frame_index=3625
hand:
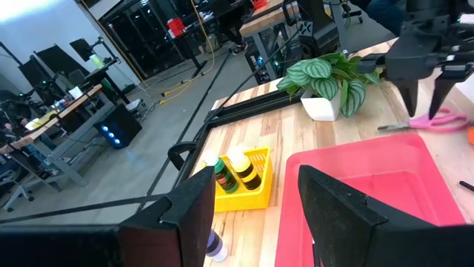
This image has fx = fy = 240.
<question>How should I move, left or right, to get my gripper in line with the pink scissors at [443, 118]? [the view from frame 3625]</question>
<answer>Right</answer>
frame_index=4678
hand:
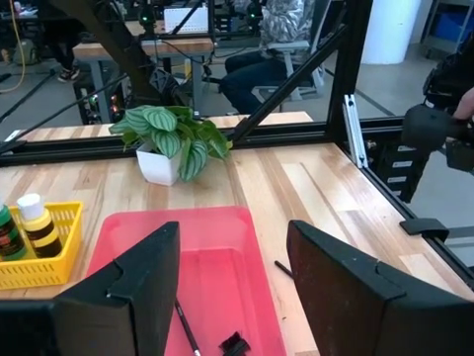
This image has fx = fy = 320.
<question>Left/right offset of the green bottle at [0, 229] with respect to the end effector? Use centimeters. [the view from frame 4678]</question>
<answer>27.9 cm left</answer>
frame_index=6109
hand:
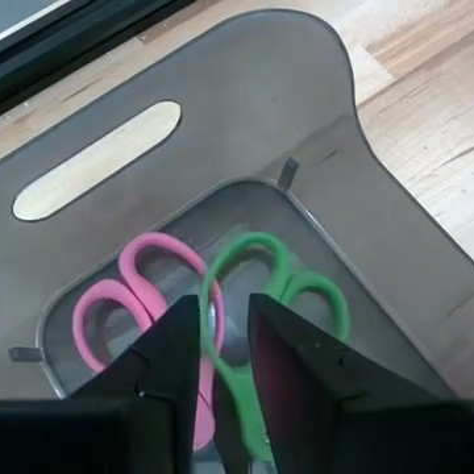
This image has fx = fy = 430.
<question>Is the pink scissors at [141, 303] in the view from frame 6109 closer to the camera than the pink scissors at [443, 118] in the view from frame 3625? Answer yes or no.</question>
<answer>Yes</answer>
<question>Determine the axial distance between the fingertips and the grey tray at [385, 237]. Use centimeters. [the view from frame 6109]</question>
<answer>7.3 cm</answer>
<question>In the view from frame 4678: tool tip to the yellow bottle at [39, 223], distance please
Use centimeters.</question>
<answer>36.6 cm</answer>
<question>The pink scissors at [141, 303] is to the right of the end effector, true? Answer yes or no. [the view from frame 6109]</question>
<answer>No</answer>
